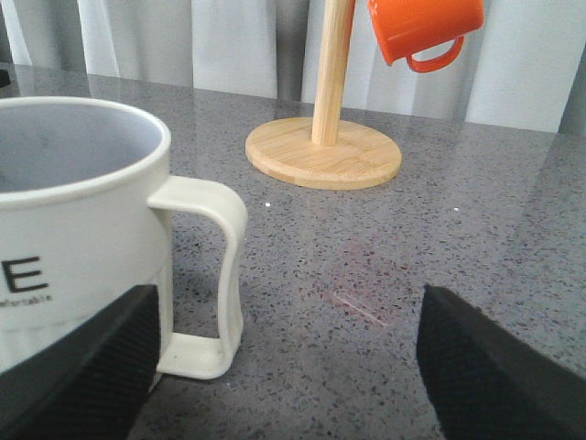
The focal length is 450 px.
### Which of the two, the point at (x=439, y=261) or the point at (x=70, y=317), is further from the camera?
point at (x=439, y=261)

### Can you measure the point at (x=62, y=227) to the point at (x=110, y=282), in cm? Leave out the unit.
2.4

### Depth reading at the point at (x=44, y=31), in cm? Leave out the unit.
55.9

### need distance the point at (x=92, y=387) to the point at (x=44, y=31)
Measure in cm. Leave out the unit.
60.5

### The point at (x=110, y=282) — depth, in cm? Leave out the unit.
13.2

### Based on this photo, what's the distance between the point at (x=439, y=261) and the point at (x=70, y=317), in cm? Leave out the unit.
20.3

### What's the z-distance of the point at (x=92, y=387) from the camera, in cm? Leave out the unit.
7.7

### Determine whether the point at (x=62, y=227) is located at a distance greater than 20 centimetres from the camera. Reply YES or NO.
NO

